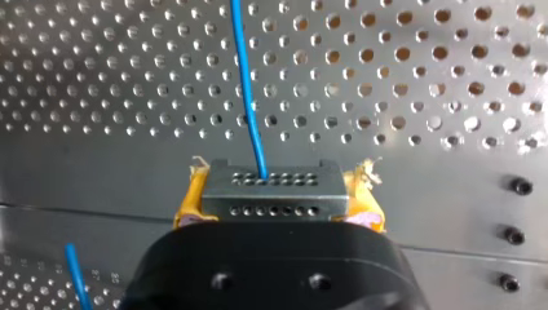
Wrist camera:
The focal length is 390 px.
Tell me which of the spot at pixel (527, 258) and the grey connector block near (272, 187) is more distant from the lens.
The spot at pixel (527, 258).
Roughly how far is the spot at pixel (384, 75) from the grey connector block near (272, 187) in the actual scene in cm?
Around 14.5 centimeters.
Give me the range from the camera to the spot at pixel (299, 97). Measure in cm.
Around 24.7 centimeters.
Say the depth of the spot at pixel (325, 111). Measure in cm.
Around 24.4 centimeters.
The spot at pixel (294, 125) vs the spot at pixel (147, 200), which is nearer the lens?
The spot at pixel (294, 125).
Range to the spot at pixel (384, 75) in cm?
Around 23.2 centimeters.
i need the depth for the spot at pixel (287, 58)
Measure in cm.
Around 24.4 centimeters.
